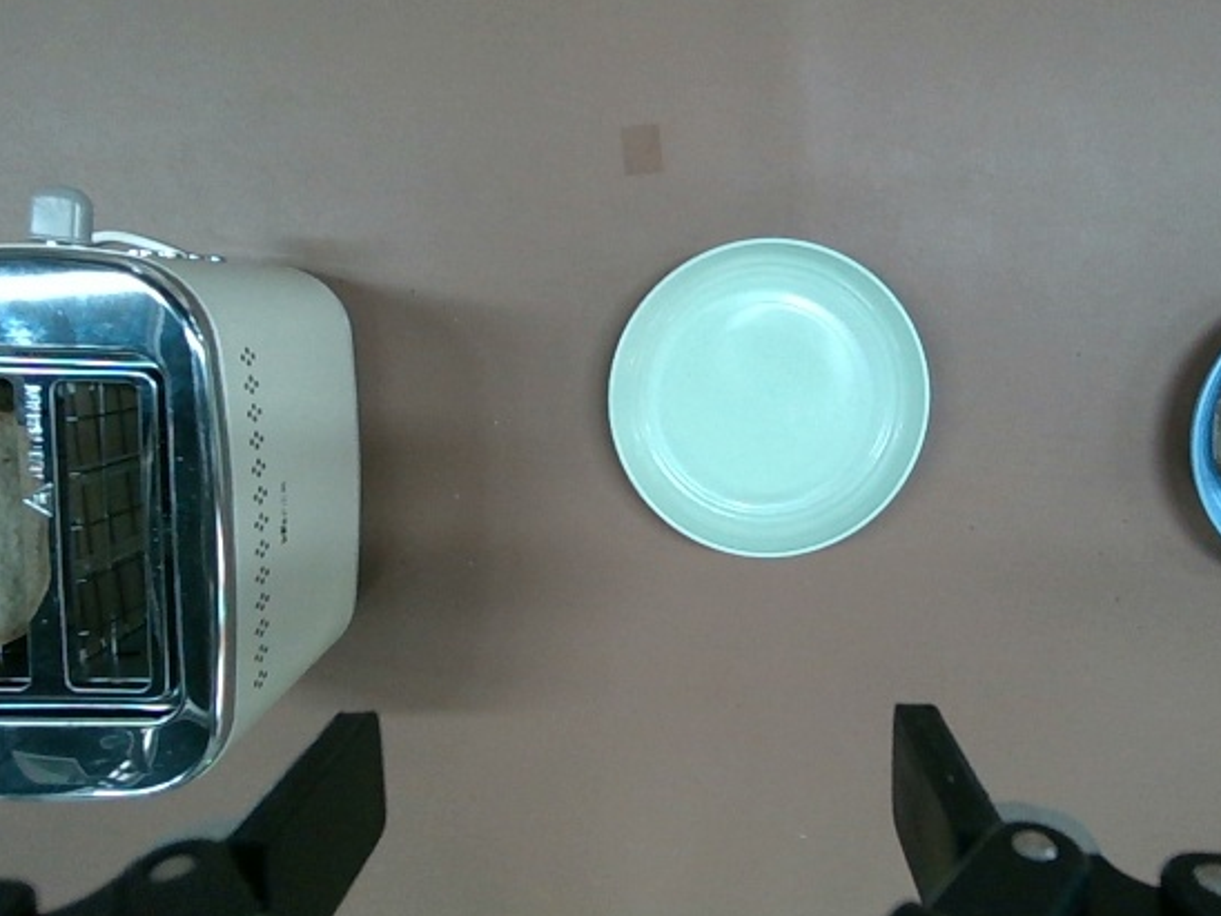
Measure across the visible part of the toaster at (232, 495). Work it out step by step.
True size ≈ 17.5 cm
Opposite edges: (30, 495), (359, 495)
Size in pixels = 359 - 30 = 329 px
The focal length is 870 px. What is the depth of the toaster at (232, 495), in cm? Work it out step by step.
Depth = focal length * true size / size in pixels = 870 * 17.5 / 329 = 46.3 cm
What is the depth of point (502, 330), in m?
0.551
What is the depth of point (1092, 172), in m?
0.550
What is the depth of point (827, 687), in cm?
58.5
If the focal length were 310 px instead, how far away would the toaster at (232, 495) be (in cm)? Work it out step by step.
Depth = focal length * true size / size in pixels = 310 * 17.5 / 329 = 16.5 cm
